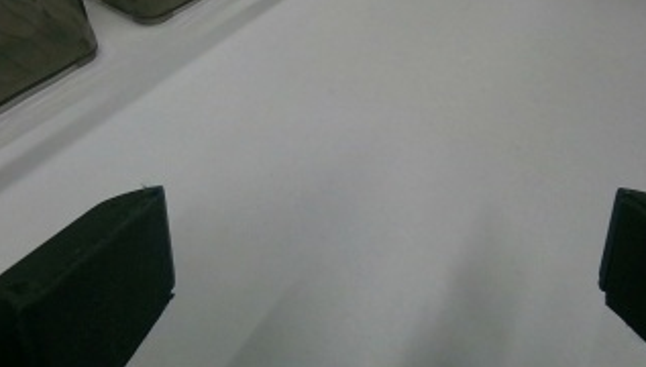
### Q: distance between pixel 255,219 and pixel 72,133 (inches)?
3.1

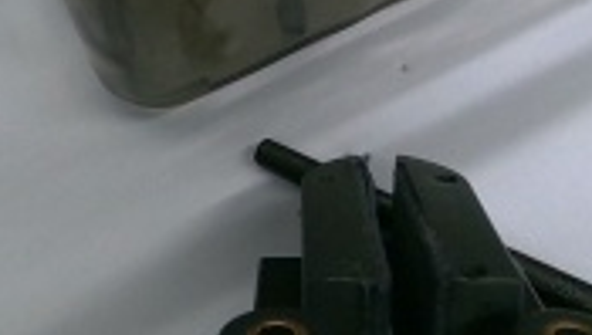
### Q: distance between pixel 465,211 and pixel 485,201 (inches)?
1.4

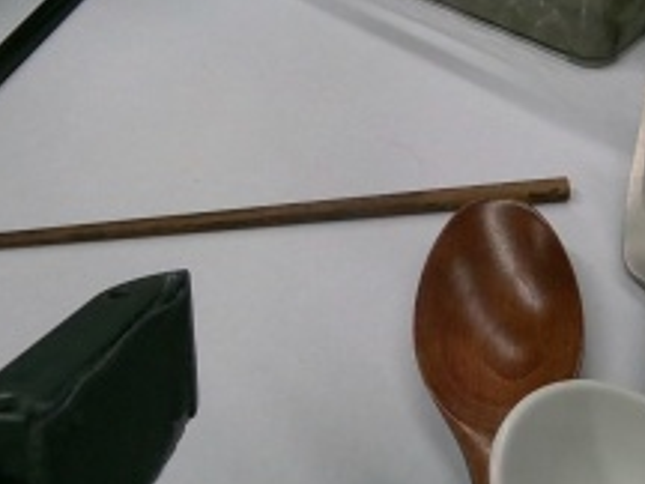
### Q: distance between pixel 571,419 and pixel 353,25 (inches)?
8.2

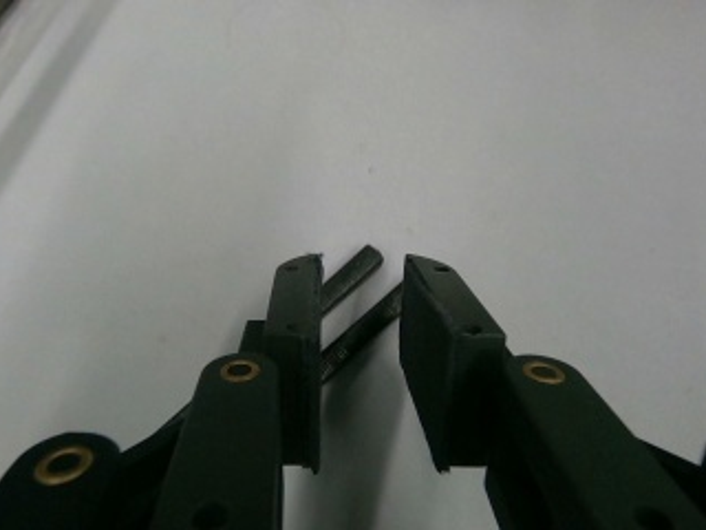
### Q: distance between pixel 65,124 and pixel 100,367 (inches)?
3.0

